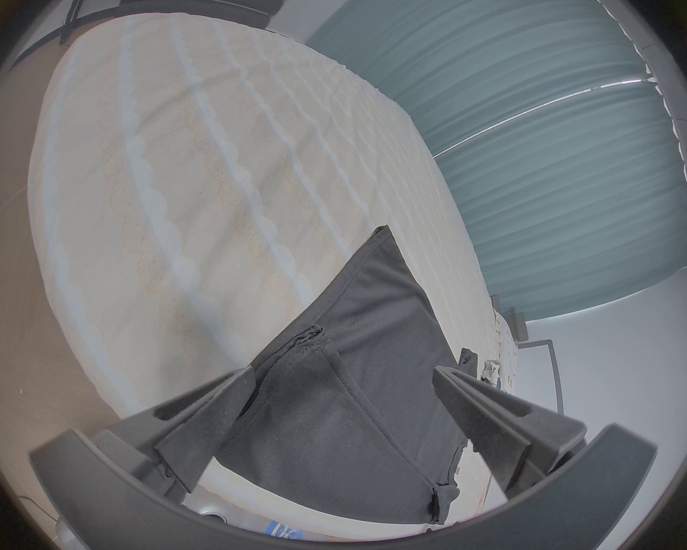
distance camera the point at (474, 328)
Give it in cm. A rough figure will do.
Approximately 63 cm.
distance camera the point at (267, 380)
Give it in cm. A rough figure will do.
Approximately 13 cm.
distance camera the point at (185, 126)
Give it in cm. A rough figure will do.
Approximately 11 cm.
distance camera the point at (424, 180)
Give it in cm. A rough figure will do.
Approximately 62 cm.
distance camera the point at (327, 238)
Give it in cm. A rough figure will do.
Approximately 21 cm.
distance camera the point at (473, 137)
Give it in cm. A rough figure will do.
Approximately 104 cm.
